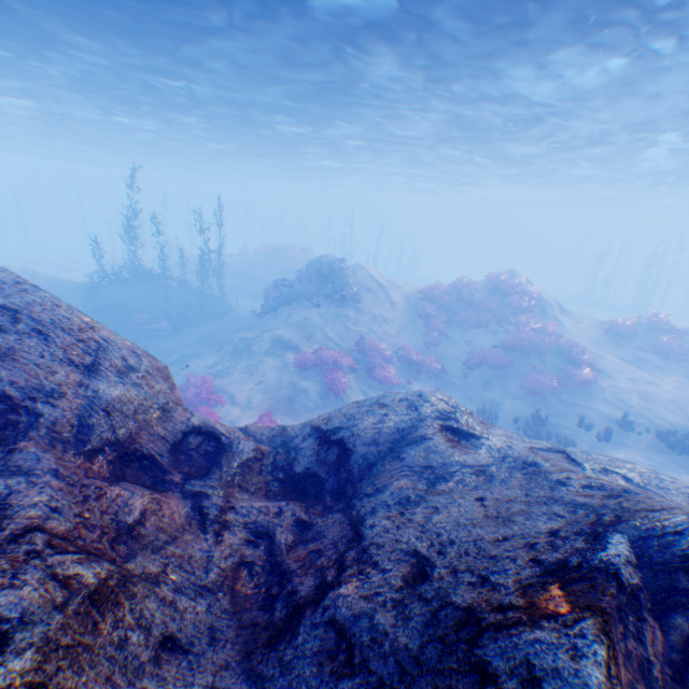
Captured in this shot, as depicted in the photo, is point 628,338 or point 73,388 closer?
point 73,388

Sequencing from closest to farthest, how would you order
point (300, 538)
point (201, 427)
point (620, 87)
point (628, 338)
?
point (300, 538) → point (201, 427) → point (620, 87) → point (628, 338)

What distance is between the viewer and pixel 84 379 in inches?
162

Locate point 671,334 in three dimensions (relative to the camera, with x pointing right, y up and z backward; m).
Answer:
(16.76, 0.52, -17.67)

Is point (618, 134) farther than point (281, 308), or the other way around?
point (618, 134)

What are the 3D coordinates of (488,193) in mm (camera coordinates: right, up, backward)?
(20377, 21445, -48844)

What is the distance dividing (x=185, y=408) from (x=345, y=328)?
12562 millimetres

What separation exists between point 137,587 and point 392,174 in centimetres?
4368

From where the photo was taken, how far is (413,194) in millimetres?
57062

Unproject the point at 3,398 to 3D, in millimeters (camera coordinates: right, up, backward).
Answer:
(-3581, -571, -3621)

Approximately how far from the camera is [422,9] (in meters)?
10.4

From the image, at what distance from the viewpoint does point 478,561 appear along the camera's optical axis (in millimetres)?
3000

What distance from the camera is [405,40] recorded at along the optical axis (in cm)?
1216

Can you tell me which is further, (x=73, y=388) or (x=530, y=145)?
(x=530, y=145)

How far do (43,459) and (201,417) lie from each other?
189 cm

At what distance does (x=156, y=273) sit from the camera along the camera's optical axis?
22.0m

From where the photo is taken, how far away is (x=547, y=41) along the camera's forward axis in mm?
11562

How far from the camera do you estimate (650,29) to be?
10.5 m

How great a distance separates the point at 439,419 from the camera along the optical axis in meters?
5.72

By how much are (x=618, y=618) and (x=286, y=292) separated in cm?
1865

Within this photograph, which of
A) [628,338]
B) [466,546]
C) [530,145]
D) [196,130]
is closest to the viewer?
[466,546]

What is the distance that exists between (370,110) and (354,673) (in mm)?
23029

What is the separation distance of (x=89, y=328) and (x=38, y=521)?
2876 millimetres
